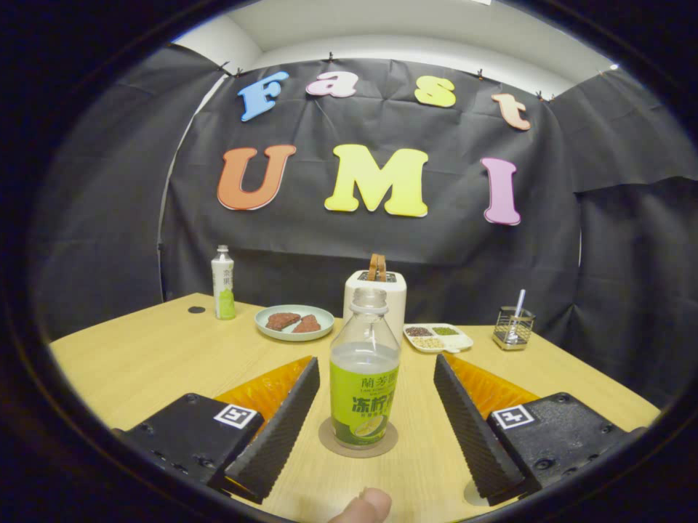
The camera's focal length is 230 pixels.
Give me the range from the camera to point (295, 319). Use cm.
62.3cm
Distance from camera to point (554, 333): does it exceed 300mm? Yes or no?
Yes
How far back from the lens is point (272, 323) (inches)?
22.3in
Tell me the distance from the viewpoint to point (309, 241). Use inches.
30.8in
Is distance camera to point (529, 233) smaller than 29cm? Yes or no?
No
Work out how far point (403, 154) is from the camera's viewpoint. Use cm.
75.5cm
